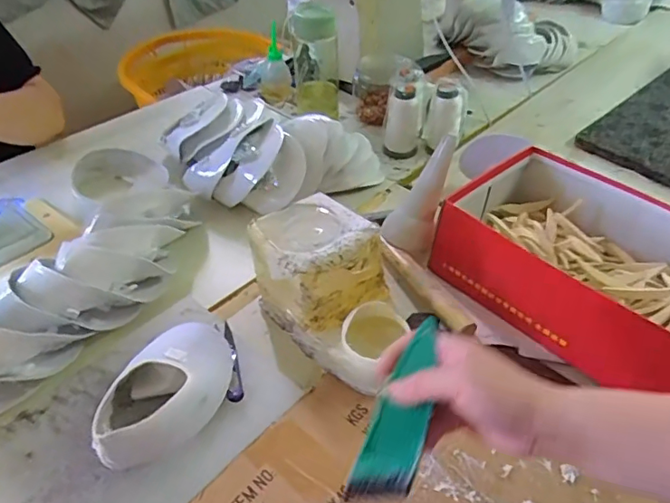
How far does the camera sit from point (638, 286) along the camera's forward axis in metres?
0.585

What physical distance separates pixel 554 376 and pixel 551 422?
0.233m

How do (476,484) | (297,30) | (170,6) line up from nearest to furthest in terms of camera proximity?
(476,484) → (297,30) → (170,6)

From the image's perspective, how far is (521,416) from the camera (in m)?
0.348

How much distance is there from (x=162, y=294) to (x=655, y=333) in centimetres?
53.0

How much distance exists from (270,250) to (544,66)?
887 millimetres

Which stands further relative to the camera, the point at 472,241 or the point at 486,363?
the point at 472,241

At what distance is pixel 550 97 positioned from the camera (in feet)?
3.517

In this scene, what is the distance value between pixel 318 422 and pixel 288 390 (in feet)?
0.164

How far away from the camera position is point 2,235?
724 mm

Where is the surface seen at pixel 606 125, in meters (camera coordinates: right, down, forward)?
(0.482, -0.225, 0.930)

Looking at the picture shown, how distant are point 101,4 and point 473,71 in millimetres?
1742

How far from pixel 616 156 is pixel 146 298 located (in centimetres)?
78.3

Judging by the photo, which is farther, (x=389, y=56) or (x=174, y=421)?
(x=389, y=56)

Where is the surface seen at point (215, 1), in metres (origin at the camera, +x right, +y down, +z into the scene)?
(-0.565, -1.178, 2.461)

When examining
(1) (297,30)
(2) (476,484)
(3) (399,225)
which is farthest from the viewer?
(1) (297,30)

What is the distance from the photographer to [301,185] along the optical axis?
0.774m

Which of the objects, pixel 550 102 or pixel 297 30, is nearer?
pixel 297 30

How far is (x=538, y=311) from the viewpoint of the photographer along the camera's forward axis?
572 mm

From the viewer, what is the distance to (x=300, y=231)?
56.3 cm

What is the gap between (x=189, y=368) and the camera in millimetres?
509

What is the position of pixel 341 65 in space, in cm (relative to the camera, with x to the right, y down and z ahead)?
(1.4, -39.1, 109.8)

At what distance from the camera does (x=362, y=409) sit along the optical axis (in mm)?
514
